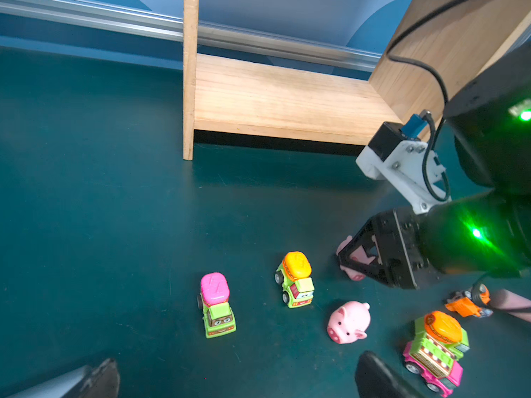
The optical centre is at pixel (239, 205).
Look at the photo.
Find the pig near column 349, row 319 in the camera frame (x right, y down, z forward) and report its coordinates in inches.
[4.6, 3.3, 9.4]
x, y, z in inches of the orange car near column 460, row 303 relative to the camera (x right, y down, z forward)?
[10.8, 3.3, 11.3]
